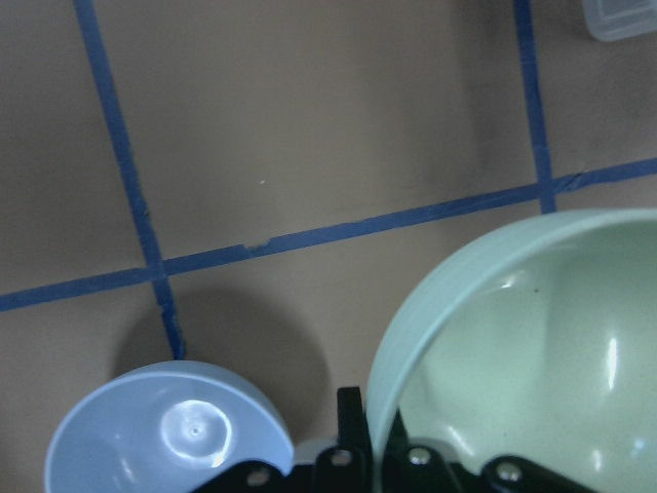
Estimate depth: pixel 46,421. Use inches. ~11.8 inches
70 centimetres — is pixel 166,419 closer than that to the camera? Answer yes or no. yes
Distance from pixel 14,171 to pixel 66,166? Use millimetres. ~29 millimetres
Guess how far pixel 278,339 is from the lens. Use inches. ~11.9 inches
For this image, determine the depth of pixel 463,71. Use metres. ~0.282 metres
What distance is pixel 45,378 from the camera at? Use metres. ~0.294 metres
